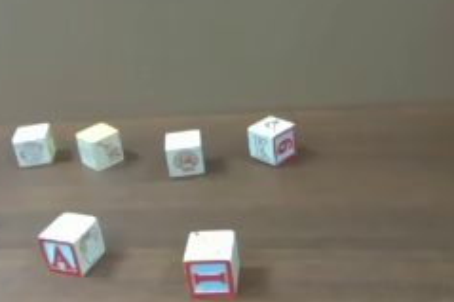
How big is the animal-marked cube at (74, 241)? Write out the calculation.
True span ≈ 4.6 cm
Edge pixels: (49, 267), (96, 220)
Apparent span = sqrt((96 - 49)^2 + (267 - 220)^2) = 66 px
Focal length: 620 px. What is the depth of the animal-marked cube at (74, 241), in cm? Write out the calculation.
Depth = focal length * true span / apparent span = 620 * 4.6 / 66 = 43.2 cm
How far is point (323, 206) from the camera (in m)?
0.46
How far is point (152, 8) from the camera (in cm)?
59.7
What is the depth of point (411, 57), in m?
0.59
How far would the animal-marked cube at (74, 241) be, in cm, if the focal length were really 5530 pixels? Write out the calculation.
Depth = focal length * true span / apparent span = 5530 * 4.6 / 66 = 385.4 cm
